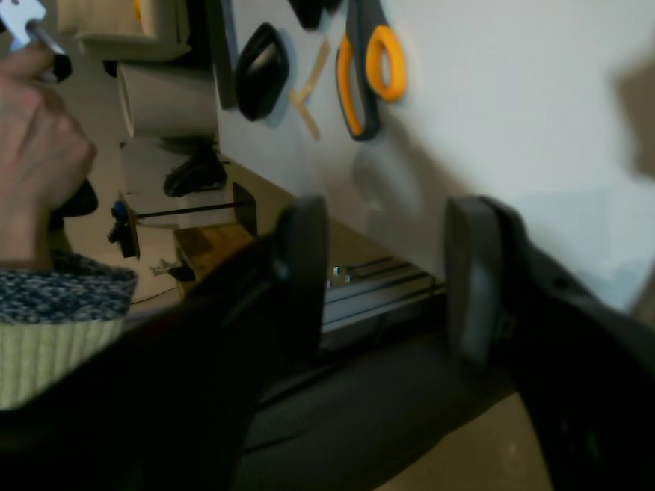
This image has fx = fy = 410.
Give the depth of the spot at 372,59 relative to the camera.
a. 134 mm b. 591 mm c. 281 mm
c
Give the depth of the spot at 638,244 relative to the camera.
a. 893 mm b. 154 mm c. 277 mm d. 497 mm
b
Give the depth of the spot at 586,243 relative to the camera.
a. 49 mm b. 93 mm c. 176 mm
c
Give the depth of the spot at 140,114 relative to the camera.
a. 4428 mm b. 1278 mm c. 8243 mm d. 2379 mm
d
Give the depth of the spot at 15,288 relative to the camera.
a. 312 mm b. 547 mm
a
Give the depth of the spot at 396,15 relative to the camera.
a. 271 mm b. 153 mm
a
